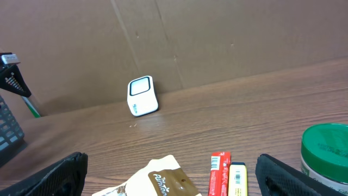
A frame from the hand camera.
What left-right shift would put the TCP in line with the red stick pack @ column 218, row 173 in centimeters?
right by 7.2 centimeters
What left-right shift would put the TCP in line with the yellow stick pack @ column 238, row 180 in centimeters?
right by 9.4 centimeters
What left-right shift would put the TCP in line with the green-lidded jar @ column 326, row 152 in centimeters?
right by 15.4 centimeters
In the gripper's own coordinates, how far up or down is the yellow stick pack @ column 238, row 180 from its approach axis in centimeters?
down by 14.5 centimeters
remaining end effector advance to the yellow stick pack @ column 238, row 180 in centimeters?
11.1 centimeters
